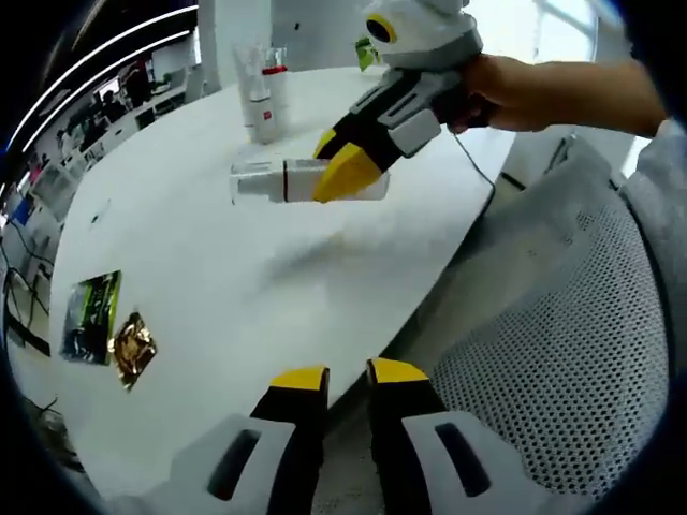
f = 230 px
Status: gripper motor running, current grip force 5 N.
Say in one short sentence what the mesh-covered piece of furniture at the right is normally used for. It is normally used for sitting on.
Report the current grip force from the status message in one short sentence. The current grip force is 5 N.
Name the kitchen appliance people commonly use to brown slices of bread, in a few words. A toaster
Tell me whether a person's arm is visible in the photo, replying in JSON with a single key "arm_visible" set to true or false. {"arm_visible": true}
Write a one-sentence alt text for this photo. A wide-angle view of a white table in an office, where a hand-held gripper with yellow tips holds a clear and white bottle above the surface.
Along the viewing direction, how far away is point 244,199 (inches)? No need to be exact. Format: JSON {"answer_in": 6}
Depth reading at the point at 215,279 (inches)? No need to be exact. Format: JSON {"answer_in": 7}
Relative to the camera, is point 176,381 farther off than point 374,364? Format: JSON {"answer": true}
